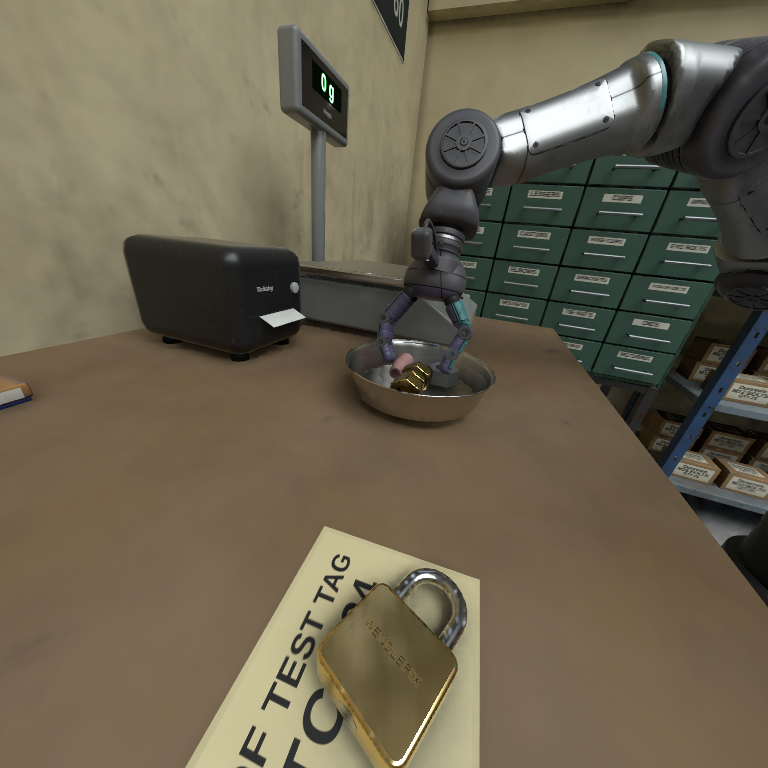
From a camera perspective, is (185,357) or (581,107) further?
(185,357)

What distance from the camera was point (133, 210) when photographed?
1.450 ft

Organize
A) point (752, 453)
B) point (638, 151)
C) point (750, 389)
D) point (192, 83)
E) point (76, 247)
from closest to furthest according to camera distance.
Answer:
1. point (638, 151)
2. point (76, 247)
3. point (192, 83)
4. point (750, 389)
5. point (752, 453)

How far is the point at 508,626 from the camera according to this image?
0.423 ft

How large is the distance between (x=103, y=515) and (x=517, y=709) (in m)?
0.21

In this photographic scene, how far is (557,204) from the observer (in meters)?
1.02

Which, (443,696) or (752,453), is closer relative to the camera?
(443,696)

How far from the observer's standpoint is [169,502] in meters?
0.17

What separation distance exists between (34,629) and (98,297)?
475 millimetres

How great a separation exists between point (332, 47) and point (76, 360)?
985mm

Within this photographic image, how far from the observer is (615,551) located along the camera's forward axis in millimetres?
169

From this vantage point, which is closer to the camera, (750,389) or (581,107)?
(581,107)

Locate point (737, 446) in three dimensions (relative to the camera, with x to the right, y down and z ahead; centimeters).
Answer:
(155.3, 27.5, 128.8)

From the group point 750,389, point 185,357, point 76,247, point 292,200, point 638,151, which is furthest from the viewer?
point 750,389

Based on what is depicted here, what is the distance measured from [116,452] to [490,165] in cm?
34.8

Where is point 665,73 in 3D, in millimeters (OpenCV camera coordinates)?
(203, -223, 211)

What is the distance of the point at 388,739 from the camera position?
8.6 cm

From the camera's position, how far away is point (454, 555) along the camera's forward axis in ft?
0.51

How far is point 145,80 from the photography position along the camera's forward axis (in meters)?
0.42

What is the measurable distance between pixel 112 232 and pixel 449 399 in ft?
1.76

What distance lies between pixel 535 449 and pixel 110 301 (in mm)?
601

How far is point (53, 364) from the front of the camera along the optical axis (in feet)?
1.00

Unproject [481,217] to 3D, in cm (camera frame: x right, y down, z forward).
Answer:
(36.9, -62.9, 110.8)
